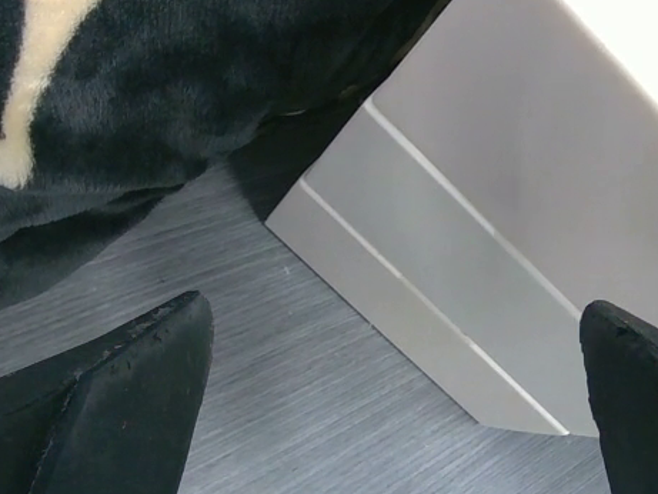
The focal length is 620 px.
Which is the more faraway one, the table located at (x=340, y=463) or the blanket located at (x=83, y=62)?
=> table
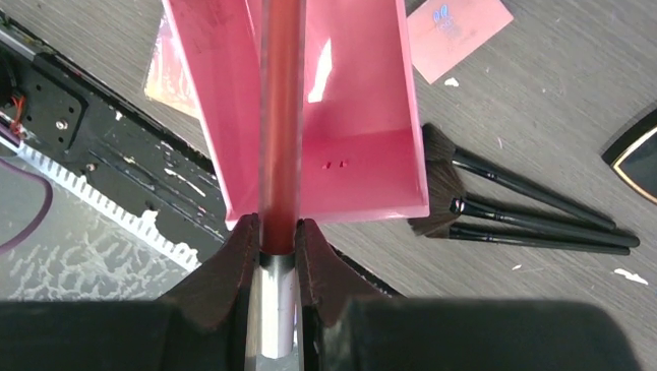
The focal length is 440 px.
Which is the more faraway one, the tiny pink compact located at (x=458, y=21) or the thin red stick located at (x=282, y=73)?
=> tiny pink compact
